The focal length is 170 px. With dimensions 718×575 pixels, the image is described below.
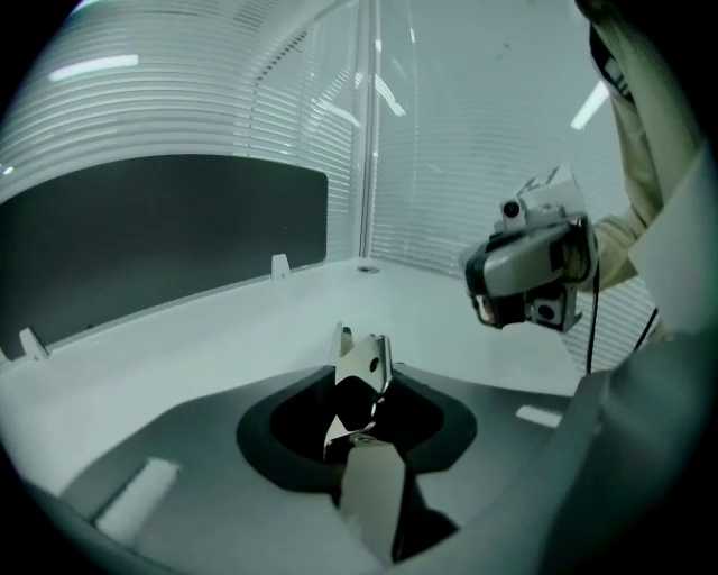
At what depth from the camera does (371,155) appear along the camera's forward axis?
488mm

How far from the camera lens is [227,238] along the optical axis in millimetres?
239

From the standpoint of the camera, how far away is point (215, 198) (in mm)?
205

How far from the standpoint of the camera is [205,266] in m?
0.22

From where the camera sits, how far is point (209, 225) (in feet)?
0.69

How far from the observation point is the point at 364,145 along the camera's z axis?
0.48 metres

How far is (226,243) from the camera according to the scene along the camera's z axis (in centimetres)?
24.0
